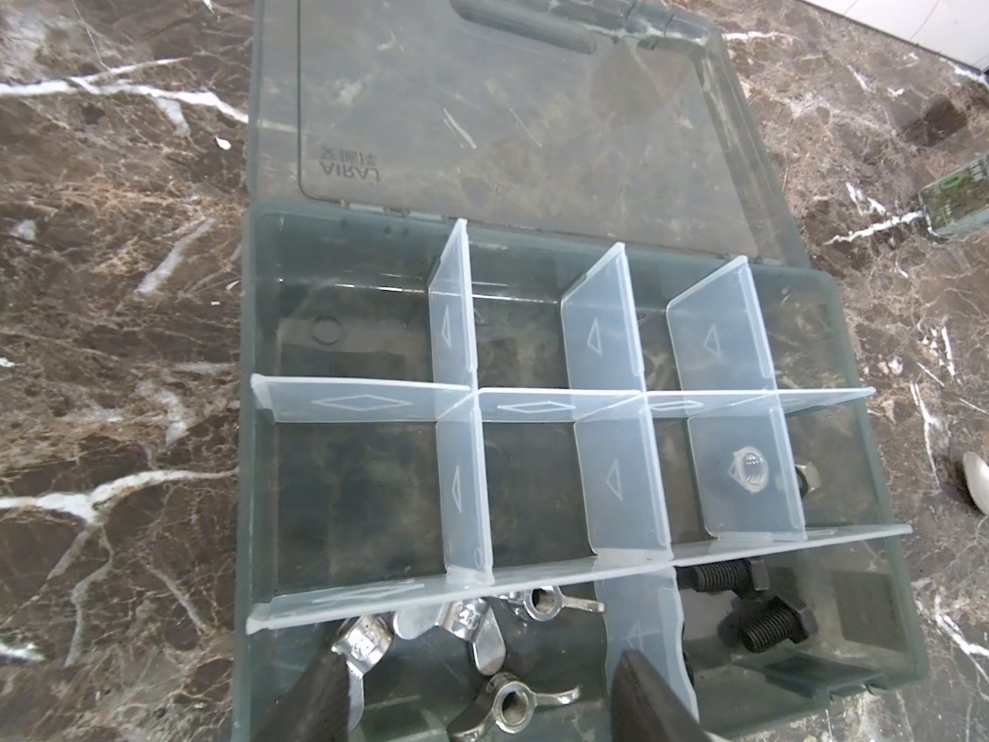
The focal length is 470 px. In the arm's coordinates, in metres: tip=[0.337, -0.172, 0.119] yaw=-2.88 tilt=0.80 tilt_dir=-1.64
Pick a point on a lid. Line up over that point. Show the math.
Lid: pixel (537, 110)
Going straight down, the gripper lands at: (395, 624)
Gap right in the image ~ 0.074 m
Gap up in the image ~ 0.262 m
Image right, in the arm's axes = (cos(yaw), sin(yaw)) = (cos(-2.88), sin(-2.88)) = (-0.966, -0.259)
Image up, in the arm's axes = (-sin(yaw), cos(yaw)) = (0.259, -0.966)
Move = gap right * image right + gap up * image up = 0.074 * (-0.966, -0.259) + 0.262 * (0.259, -0.966) = (-0.004, -0.272) m
New position = tip + move = (0.337, -0.172) + (-0.004, -0.272) = (0.333, -0.444) m
Distance to move = sqrt((-0.004)**2 + (-0.272)**2) = 0.272 m
Lined up to begin with (within 0.02 m)? 0.272 >= 0.02, so no
